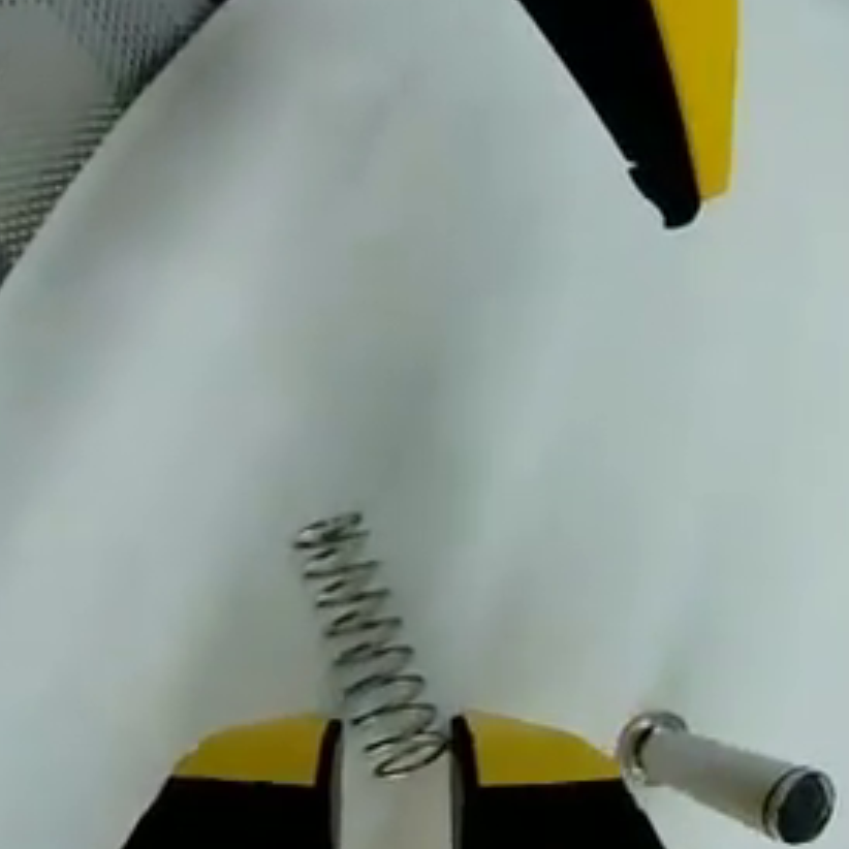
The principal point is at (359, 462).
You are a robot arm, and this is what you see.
> Give the position of the pin in the camera frame (x right, y down, z forward), in cm.
(5.5, 5.5, 8.2)
> In cm, what is the displacement from the camera's optical center to the spring? Use the axes x right, y down, z forward.
(-0.1, 3.8, 13.1)
